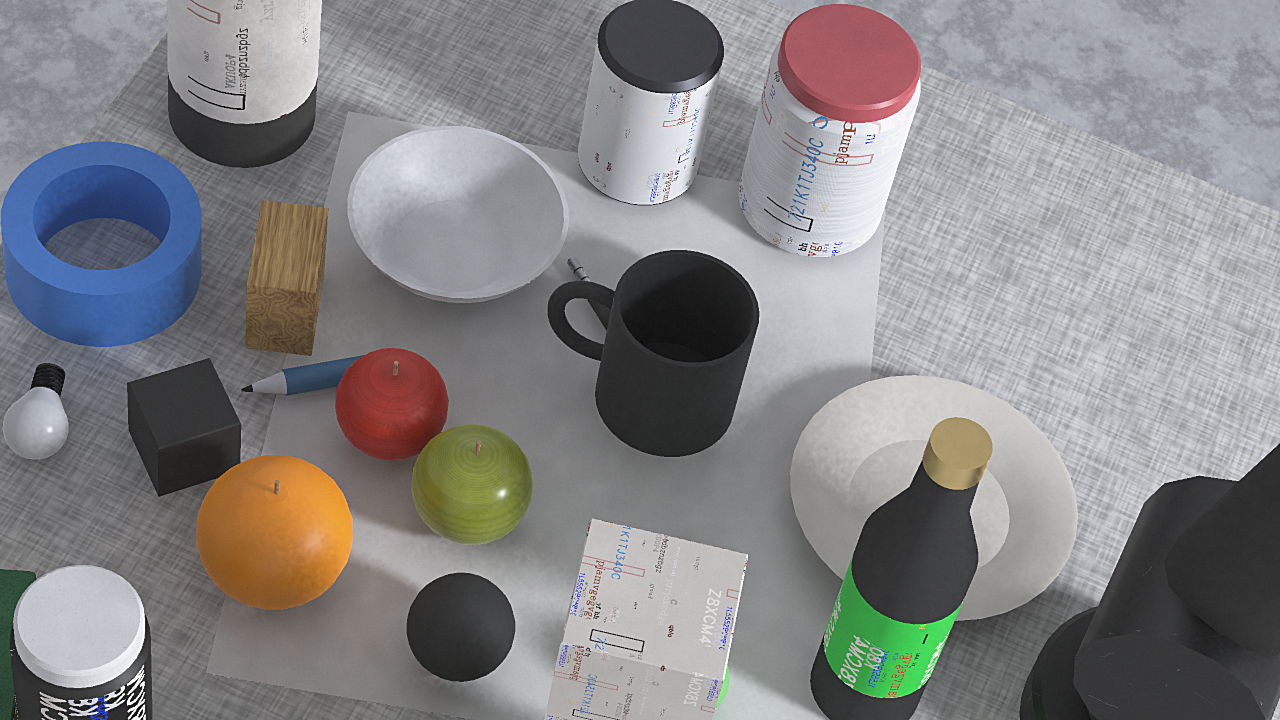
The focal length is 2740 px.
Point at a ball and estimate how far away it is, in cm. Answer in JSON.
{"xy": [460, 627], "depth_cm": 140.2}
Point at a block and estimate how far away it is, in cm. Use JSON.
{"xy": [286, 278], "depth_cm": 151.1}
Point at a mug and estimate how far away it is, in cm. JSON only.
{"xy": [676, 326], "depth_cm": 157.6}
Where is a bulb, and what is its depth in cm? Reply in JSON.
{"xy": [38, 416], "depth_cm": 146.7}
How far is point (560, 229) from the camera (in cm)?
158.9
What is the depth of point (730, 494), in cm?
153.7
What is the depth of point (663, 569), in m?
1.241
